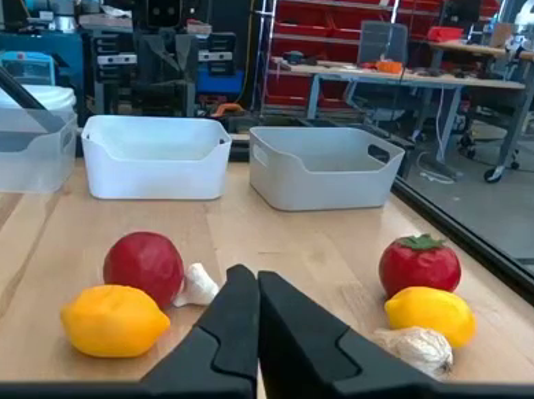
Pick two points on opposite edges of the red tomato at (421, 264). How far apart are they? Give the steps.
Real size ≈ 6.8 cm
Opposite edges: (380, 269), (457, 260)
Apparent size = √((457 - 380)² + (269 - 260)²) = 78 px
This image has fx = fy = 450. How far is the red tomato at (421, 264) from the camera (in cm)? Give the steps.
Depth = focal length × real size / apparent size = 450 × 6.8 / 78 = 39.2 cm
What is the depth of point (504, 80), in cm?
340.2
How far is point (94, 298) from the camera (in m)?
0.32
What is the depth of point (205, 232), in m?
0.52
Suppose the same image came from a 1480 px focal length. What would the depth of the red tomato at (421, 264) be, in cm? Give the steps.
Depth = focal length × real size / apparent size = 1480 × 6.8 / 78 = 129.0 cm
